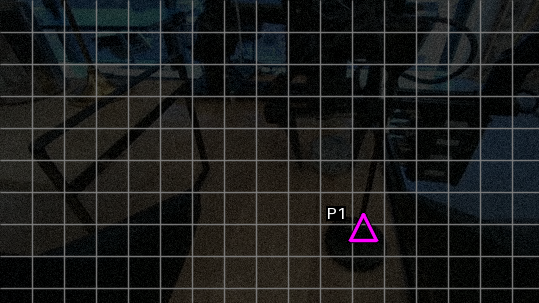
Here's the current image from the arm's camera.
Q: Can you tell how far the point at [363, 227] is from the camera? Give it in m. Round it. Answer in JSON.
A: {"estimate_m": 0.30}
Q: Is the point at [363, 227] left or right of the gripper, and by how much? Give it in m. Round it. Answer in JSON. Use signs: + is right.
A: {"right_m": 0.09}
